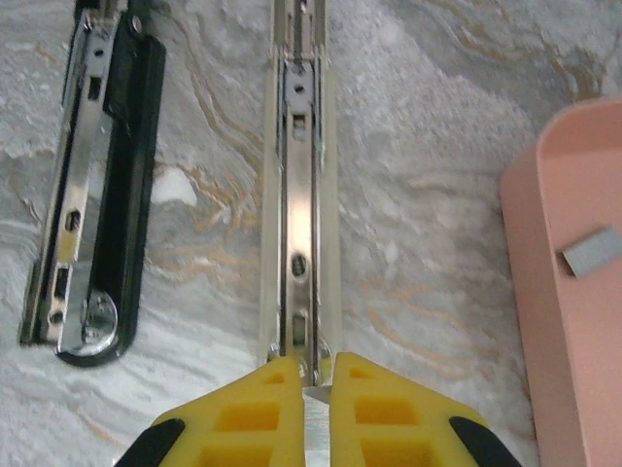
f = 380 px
Prompt: Which has the larger depth value, the point at (x=545, y=309) or the thin silvery staple strip at (x=316, y=423)?
Response: The thin silvery staple strip at (x=316, y=423) is further away.

Prompt: What's the camera depth reading for the point at (x=53, y=103)?
Response: I'd say 18.2 cm.

Prompt: Tell me how far into the scene the stapler at (x=299, y=195) sits, measured from the camera.
Response: Looks like 14.5 cm.

Prompt: In this image, which is closer: the point at (x=308, y=263) or the point at (x=244, y=233)?
Response: The point at (x=308, y=263) is in front.

